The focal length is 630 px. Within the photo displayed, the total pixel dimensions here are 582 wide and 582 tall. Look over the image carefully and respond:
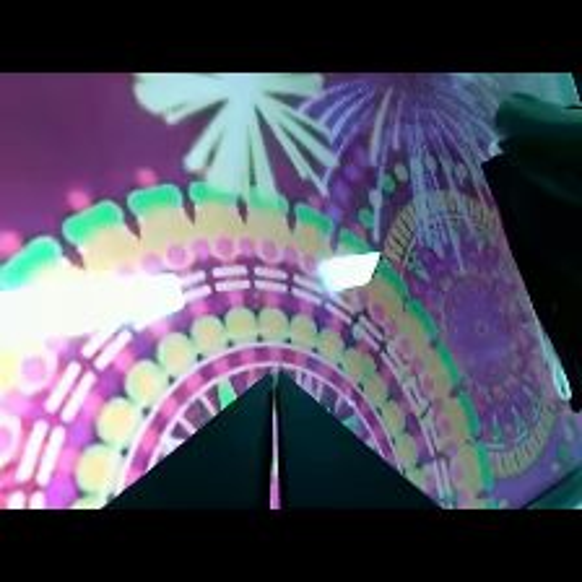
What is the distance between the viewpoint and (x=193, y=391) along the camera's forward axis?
51.7 cm

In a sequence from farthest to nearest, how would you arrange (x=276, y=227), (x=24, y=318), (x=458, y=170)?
1. (x=458, y=170)
2. (x=276, y=227)
3. (x=24, y=318)

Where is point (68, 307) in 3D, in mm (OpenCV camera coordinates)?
(-152, 5, 470)

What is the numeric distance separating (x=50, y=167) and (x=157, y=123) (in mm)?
115

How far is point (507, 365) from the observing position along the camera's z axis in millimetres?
807

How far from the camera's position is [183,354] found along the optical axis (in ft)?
1.71

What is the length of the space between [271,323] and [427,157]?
36.8 cm

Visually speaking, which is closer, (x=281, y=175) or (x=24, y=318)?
(x=24, y=318)

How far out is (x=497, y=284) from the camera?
32.89 inches

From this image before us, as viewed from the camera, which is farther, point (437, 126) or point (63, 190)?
point (437, 126)

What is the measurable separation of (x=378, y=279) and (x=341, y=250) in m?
0.06

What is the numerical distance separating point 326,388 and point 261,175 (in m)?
0.22

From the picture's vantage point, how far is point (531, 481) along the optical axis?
2.559ft

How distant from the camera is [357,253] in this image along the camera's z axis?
0.68 metres

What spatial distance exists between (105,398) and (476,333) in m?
0.49

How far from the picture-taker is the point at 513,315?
84.0 cm

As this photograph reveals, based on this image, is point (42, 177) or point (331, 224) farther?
point (331, 224)

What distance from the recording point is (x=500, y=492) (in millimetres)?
736

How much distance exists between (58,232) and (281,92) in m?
0.31

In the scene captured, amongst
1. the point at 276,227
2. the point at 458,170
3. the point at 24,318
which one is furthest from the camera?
the point at 458,170

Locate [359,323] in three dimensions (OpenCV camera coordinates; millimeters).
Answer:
(93, 23, 657)

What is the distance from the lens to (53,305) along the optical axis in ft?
1.52

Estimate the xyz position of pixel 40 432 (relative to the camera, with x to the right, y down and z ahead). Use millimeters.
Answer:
(-161, 92, 436)
